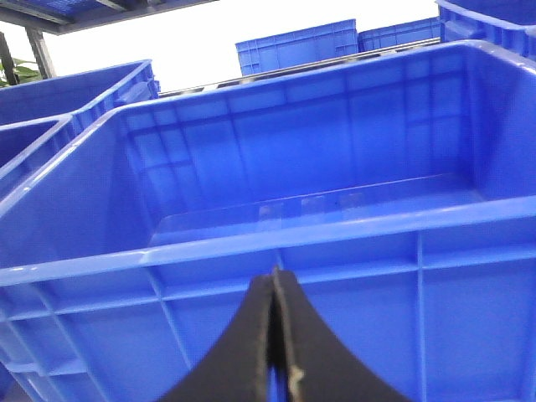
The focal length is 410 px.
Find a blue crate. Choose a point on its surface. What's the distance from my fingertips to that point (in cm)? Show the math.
Where the fingertips would meet: at (276, 304), depth ≈ 11.7 cm
Blue crate: at (330, 41), depth ≈ 145.0 cm
Ahead = object depth - fingertip depth = 145.0 - 11.7 = 133.3 cm
Right of the fingertips ≈ 22.4 cm
Down from the fingertips ≈ -55.7 cm
Straight-line distance = sqrt(ahead^2 + right^2 + down^2) = sqrt(133.3^2 + 22.4^2 + (-55.7)^2) = 146.2 cm
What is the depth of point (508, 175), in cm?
39.4
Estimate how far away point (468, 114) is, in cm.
46.9
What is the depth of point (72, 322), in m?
0.241
